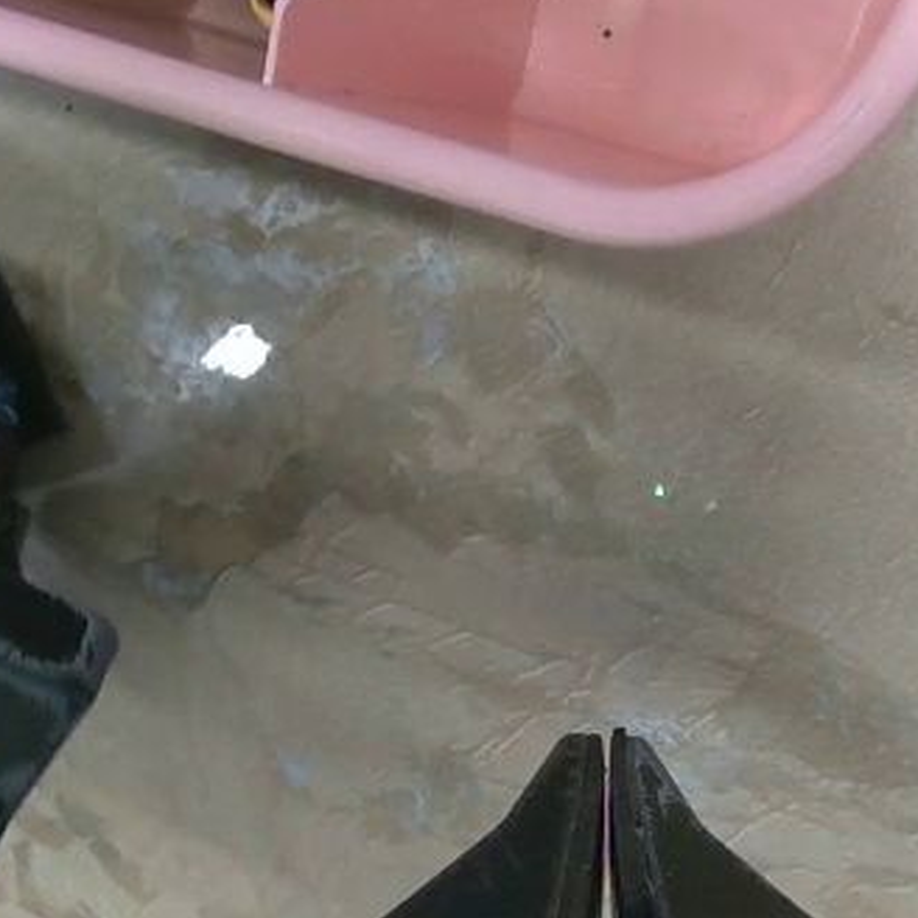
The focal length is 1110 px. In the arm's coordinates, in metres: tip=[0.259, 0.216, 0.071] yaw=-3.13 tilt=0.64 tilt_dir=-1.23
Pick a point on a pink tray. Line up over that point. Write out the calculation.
Pink tray: at (586, 88)
Where the gripper would land: (683, 637)
Error right in the picture ~ -0.015 m
Error up in the picture ~ 0.093 m
Picture right, in the arm's axes = (cos(yaw), sin(yaw)) = (cos(-3.13), sin(-3.13)) = (-1.000, -0.012)
Picture up, in the arm's axes = (-sin(yaw), cos(yaw)) = (0.012, -1.000)
Move = error right * picture right + error up * picture up = -0.015 * (-1.000, -0.012) + 0.093 * (0.012, -1.000) = (0.016, -0.093) m
Goal = tip + move = (0.259, 0.216) + (0.016, -0.093) = (0.275, 0.123) m
Length of the move = sqrt(0.016**2 + (-0.093)**2) = 0.094 m
Lined up already (within 0.02 m)? 0.094 >= 0.02, so no
